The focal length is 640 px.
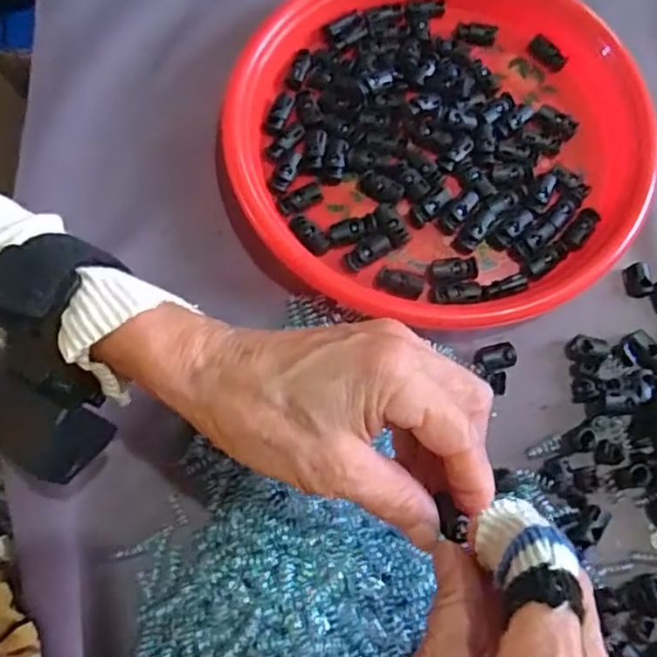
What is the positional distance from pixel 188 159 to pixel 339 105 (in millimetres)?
109

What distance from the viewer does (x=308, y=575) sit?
1.018ft

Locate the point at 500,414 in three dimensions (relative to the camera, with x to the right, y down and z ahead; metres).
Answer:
(0.097, 0.048, 0.356)

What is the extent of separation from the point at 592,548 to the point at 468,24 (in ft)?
1.101

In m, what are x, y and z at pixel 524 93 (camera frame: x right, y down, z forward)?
(0.130, -0.156, 0.409)

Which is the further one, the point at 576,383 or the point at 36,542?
the point at 576,383

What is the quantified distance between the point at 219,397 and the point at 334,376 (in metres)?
0.041

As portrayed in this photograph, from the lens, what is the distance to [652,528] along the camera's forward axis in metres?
0.338

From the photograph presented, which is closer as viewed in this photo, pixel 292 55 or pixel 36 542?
pixel 36 542

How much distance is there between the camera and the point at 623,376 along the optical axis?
356 millimetres

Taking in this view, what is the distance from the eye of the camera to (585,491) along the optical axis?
0.338 m

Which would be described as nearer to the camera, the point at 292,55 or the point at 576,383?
the point at 576,383

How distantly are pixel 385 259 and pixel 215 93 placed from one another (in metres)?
0.178

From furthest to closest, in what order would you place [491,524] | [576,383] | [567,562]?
1. [576,383]
2. [491,524]
3. [567,562]

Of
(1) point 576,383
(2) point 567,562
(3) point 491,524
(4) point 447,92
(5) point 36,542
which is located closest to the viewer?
(2) point 567,562

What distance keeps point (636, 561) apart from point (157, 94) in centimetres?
41.1

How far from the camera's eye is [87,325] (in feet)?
0.788

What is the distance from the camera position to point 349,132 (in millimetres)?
398

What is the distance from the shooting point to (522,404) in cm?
35.7

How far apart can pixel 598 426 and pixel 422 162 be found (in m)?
0.186

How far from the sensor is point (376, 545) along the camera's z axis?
310mm

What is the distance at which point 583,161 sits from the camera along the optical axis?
0.389 meters

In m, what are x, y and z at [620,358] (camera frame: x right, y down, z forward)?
(0.169, 0.017, 0.359)
